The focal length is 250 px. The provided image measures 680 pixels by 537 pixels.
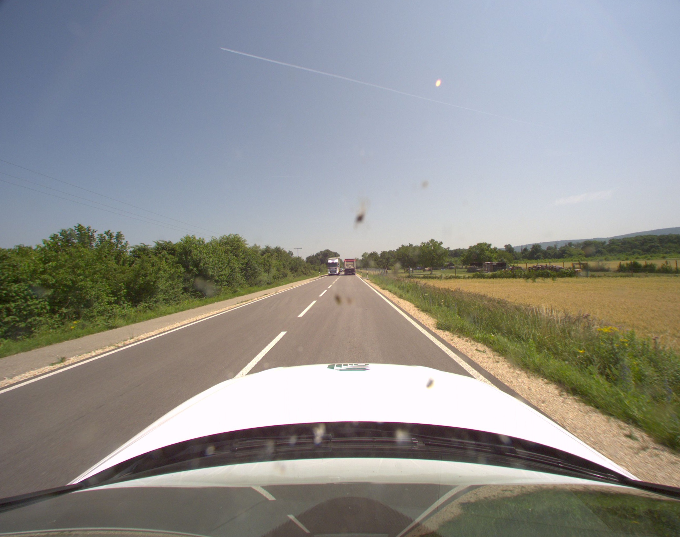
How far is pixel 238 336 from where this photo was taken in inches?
239

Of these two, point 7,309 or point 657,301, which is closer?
point 7,309

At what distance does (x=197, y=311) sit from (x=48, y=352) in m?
5.84

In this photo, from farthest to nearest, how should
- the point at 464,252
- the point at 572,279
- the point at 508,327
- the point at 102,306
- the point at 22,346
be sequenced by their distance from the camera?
the point at 464,252 → the point at 572,279 → the point at 102,306 → the point at 22,346 → the point at 508,327

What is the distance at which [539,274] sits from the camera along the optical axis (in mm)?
31216

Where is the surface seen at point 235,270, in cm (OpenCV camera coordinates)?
(-927, 29, 2159)

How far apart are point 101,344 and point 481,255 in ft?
254

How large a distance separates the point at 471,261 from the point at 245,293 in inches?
2684

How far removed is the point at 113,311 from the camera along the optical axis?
998 cm

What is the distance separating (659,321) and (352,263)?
4758cm

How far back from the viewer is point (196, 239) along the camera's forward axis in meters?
16.7

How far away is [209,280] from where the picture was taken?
57.3 ft

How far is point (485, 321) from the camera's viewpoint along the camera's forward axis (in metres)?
7.01

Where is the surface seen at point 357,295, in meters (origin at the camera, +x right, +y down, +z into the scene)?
(0.71, 1.57, 14.47)

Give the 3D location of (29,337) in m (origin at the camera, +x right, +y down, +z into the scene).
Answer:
(-9.25, 2.03, 7.47)

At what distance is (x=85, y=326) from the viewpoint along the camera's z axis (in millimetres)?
8788

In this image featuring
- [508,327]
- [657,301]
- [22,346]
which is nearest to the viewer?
[508,327]

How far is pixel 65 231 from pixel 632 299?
31.3 metres

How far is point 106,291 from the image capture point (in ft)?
33.8

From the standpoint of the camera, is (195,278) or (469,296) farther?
(195,278)

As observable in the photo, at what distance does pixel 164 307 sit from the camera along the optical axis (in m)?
12.8

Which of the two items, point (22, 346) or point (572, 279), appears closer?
point (22, 346)

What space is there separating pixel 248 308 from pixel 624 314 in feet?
46.3
